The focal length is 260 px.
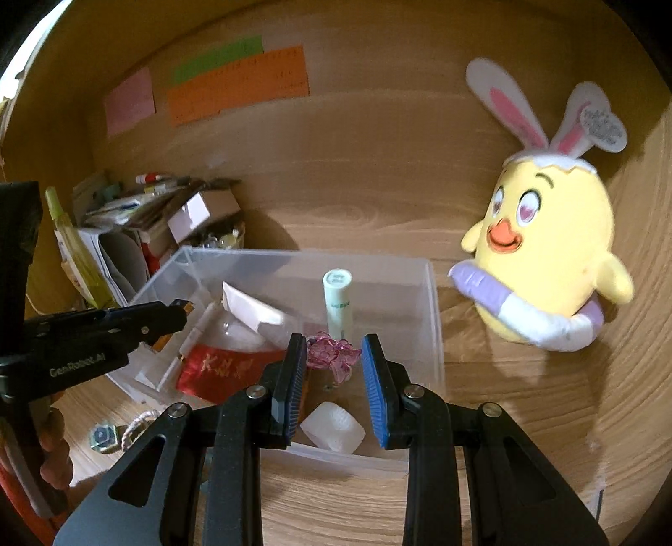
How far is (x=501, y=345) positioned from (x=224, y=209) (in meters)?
0.350

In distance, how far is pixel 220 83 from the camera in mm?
230

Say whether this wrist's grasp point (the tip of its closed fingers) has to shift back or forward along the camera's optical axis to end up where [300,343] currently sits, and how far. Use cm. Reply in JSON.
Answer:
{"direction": "back", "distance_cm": 2.3}

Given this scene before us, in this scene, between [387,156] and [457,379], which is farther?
[387,156]

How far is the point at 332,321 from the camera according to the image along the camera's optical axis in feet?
0.499

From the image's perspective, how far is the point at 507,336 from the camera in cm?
18.3

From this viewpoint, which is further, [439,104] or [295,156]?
[295,156]

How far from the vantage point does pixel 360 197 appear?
0.976ft

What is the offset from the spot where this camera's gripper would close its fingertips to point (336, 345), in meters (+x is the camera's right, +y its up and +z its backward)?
(0.002, 0.003, 0.000)

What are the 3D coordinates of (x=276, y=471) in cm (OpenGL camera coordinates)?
(-4.0, -13.8, -14.7)

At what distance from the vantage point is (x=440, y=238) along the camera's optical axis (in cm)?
30.4

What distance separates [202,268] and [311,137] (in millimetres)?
192

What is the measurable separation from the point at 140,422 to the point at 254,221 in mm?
287

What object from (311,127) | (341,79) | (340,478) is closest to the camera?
(340,478)

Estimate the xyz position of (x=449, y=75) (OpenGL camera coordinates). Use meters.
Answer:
(0.121, 0.208, -0.184)

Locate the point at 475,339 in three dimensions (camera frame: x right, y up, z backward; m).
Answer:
(0.141, -0.059, -0.221)

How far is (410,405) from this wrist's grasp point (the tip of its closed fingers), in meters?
0.062

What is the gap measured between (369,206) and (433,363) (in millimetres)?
216

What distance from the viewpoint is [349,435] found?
137 millimetres

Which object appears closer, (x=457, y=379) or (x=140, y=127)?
(x=457, y=379)

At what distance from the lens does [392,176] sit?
27.2 cm

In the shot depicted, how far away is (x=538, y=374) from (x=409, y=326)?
0.471 feet

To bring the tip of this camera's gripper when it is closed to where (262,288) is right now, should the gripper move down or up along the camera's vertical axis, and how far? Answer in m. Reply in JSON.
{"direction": "up", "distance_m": 0.027}

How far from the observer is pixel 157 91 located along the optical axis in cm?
23.7

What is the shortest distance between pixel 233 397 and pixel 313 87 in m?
0.289

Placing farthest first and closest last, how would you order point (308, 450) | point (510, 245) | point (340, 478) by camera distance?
point (510, 245) > point (340, 478) > point (308, 450)

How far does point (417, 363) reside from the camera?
0.210m
